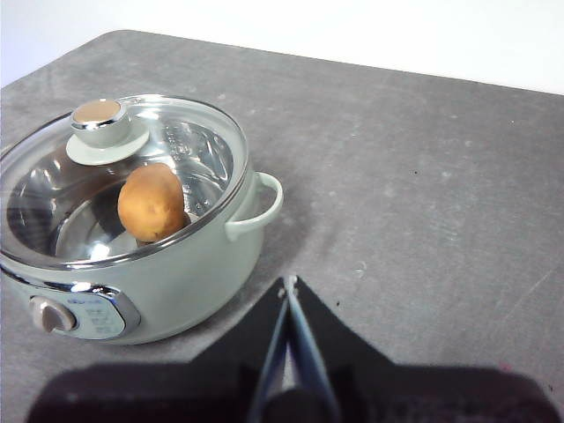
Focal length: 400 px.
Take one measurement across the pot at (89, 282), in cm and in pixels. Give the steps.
Physical size ≈ 25.7 cm
Opposite edges: (140, 342), (142, 95)
Apparent size = √((142 - 140)² + (342 - 95)²) = 247 px
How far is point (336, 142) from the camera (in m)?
0.606
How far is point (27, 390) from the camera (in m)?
0.360
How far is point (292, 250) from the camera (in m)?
0.462
